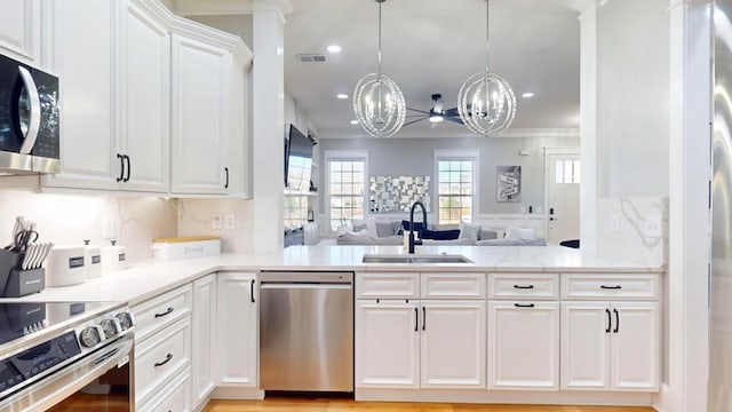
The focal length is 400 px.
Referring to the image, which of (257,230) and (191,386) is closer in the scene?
(191,386)

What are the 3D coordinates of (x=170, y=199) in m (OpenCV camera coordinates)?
(-1.48, -0.05, 3.07)

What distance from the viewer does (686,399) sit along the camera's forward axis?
7.41ft

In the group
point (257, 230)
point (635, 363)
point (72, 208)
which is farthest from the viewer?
point (257, 230)

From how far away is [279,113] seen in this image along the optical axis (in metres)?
3.20

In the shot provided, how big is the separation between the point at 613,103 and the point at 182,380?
339 cm

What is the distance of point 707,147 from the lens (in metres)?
2.25

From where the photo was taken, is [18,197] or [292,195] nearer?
[18,197]

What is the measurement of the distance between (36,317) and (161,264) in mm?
1289

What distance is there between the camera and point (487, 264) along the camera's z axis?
2.52 meters

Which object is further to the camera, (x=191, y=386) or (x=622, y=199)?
(x=622, y=199)

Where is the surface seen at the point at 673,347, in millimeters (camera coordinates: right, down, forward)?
(1768, 813, 2330)

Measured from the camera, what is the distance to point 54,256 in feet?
5.87

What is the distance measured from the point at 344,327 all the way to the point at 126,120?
5.55 feet

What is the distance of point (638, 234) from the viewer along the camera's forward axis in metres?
2.63

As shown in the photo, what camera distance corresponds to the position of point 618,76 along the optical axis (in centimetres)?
297

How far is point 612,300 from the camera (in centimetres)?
246

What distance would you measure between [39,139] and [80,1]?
2.40 feet

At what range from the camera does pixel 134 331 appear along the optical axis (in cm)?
166

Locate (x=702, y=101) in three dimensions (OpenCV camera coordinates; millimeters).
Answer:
(1891, -588, 2271)

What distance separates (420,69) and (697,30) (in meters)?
2.95

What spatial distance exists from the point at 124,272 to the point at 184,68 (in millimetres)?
1316

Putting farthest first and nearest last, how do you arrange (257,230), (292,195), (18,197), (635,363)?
1. (292,195)
2. (257,230)
3. (635,363)
4. (18,197)
